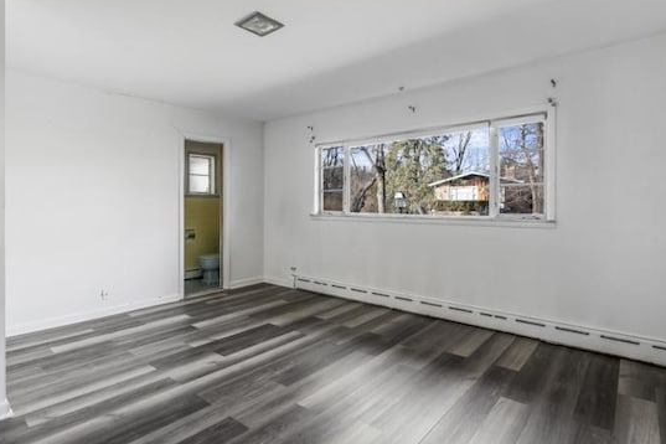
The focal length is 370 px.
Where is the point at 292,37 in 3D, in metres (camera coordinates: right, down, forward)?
(-0.31, -1.40, 2.77)

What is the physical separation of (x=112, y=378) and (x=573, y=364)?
3409mm

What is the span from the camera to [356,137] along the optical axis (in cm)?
469

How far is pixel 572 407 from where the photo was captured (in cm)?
232

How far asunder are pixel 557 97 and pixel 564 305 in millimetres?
1797

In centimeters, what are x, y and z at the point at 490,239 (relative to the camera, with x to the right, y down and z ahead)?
(153, 17, 367)

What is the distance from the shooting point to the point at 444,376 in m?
2.72

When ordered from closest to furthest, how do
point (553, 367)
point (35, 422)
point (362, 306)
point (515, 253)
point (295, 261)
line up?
point (35, 422)
point (553, 367)
point (515, 253)
point (362, 306)
point (295, 261)

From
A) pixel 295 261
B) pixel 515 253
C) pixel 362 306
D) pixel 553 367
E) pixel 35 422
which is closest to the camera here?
pixel 35 422

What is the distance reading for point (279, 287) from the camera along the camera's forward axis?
5.48 m

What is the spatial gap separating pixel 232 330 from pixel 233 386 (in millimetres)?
1122

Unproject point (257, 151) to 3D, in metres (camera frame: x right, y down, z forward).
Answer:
(-1.17, -1.08, 5.66)

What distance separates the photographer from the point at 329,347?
3.22 meters

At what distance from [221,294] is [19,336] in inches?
83.7

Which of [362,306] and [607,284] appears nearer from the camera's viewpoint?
[607,284]

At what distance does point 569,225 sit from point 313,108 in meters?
3.25

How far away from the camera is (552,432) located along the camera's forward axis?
2070 millimetres

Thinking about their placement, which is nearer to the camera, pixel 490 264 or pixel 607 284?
pixel 607 284

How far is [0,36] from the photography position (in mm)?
2051

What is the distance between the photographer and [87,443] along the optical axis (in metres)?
1.89

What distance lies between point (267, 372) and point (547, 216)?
2.72 metres

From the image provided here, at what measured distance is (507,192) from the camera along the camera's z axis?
362 cm

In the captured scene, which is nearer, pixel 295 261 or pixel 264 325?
pixel 264 325
